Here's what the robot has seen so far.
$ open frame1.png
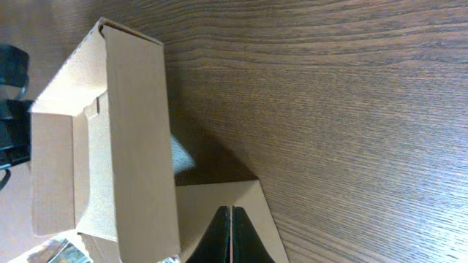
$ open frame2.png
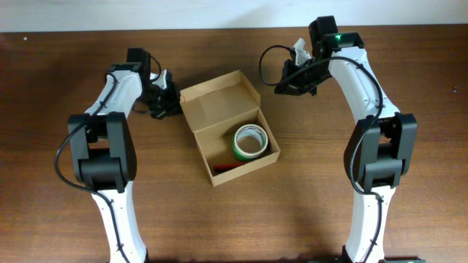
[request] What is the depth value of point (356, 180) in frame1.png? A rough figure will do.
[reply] 7 inches.
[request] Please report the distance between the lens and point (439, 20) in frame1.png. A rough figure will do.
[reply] 5 inches.
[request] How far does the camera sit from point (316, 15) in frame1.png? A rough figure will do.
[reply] 6 inches.
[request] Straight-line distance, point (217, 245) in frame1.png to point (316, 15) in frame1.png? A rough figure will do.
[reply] 6 inches.
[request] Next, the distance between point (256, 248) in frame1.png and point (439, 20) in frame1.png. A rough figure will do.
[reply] 5 inches.
